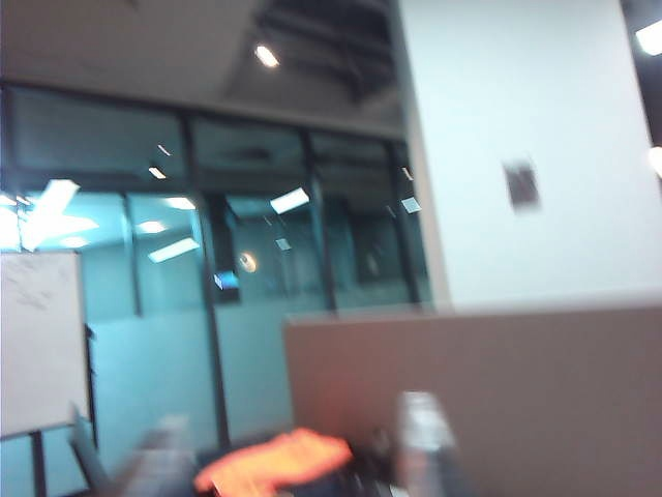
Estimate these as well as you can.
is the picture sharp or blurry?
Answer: it's pretty blurry, like the camera was moving.
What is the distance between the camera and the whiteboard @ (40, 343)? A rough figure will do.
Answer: 2.2m
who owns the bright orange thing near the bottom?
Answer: can't tell from the photo
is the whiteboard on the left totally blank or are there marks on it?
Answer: there are some faint marks near its top.
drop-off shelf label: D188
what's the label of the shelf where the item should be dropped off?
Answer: the drop-off shelf label is D188.
